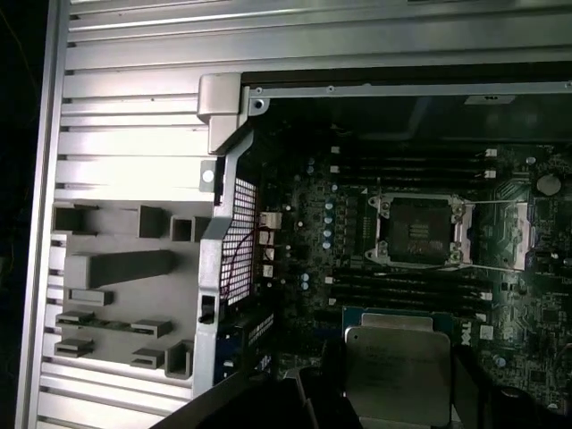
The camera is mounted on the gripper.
Input: Which one's nearer, the whole cpu near (398, 375) or the point at (206, 245)?
Output: the whole cpu near (398, 375)
Input: What's the z-distance of the point at (228, 391) from the camera? A rough figure will do.
Output: 10 cm
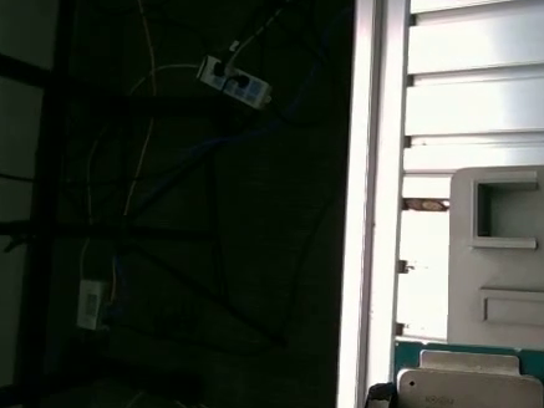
Input: Which one's nearer, the point at (9, 326) or the point at (320, 5)?
Output: the point at (320, 5)
Input: What's the z-distance of the point at (18, 209) from the camera? A rough figure will do.
Output: 146 cm
